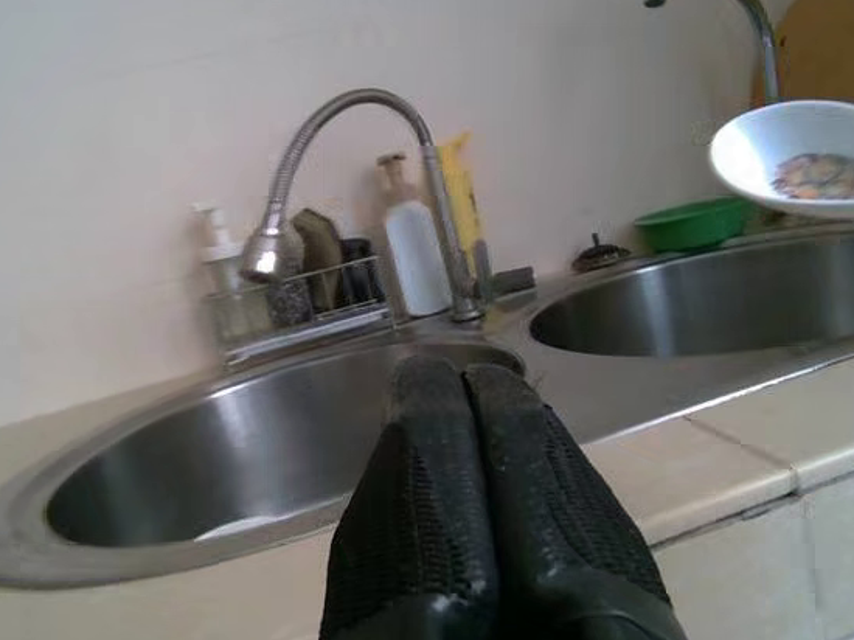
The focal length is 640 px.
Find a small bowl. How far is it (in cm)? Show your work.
Position in the image: (699, 226)
Opposite edges: (642, 235), (749, 216)
Size in pixels = √((749 - 642)² + (235 - 216)²) = 109 px
True size ≈ 12.4 cm
Depth = focal length · true size / size in pixels = 640 · 12.4 / 109 = 72.8 cm
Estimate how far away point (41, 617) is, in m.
0.27
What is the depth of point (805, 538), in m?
0.23
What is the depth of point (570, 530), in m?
0.06
